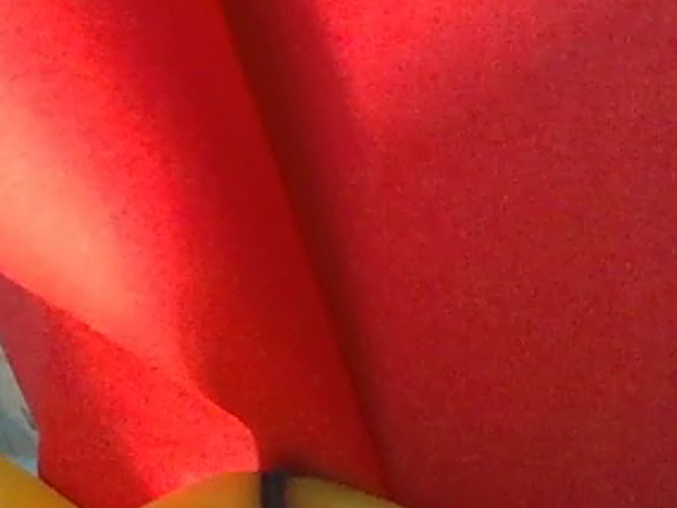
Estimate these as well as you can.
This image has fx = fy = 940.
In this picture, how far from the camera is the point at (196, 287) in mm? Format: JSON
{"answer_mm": 77}
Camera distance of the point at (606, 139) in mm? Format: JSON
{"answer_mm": 63}
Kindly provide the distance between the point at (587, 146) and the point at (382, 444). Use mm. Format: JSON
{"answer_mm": 35}
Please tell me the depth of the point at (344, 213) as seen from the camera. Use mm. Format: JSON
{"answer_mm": 78}
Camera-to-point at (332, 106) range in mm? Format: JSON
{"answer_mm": 74}
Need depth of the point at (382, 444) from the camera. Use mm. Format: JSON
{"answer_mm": 85}
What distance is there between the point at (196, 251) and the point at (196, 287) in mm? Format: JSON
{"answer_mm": 3}
